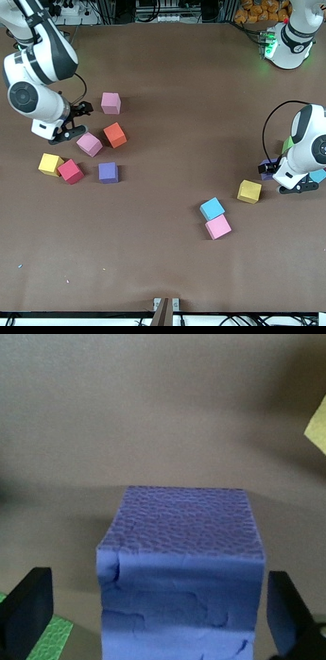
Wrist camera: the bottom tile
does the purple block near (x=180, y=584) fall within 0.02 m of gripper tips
no
